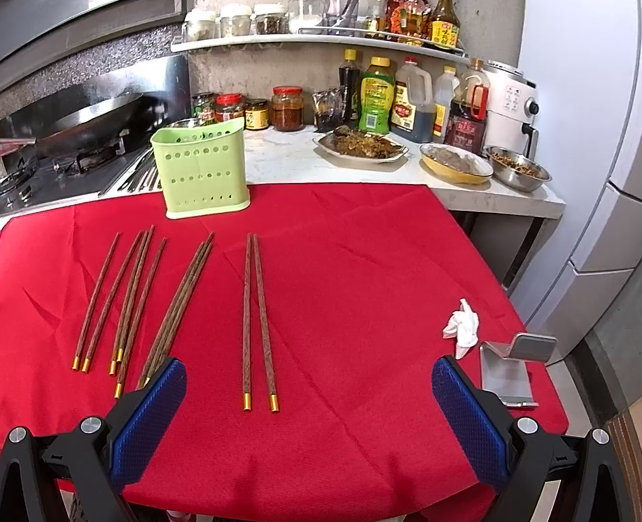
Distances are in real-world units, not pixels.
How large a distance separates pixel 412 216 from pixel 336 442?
37.6 centimetres

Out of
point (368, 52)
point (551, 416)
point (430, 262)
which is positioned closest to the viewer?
point (551, 416)

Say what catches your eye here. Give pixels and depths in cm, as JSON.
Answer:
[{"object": "crumpled tissue", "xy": [460, 327], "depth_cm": 29.0}, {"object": "metal phone stand", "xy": [511, 368], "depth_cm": 27.3}, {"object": "holder", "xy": [204, 168], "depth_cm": 41.8}]

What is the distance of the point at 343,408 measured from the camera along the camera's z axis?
0.246 metres

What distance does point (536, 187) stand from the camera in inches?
24.99

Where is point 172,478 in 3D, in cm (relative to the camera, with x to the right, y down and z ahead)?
(-11.9, 17.6, 18.0)

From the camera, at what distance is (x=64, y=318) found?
282mm

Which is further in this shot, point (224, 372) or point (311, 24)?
point (311, 24)

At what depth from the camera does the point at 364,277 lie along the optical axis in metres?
0.375

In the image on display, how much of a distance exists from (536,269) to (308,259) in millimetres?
837

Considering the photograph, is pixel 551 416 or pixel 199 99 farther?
pixel 199 99

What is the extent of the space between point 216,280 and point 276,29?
673 mm

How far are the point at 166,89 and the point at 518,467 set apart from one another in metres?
1.042

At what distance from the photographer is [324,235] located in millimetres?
435

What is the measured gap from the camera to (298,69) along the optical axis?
77.6 cm

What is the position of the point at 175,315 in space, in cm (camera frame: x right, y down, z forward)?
(-15.9, 5.9, 30.5)

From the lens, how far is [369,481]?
195mm

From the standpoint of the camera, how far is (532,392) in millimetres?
249
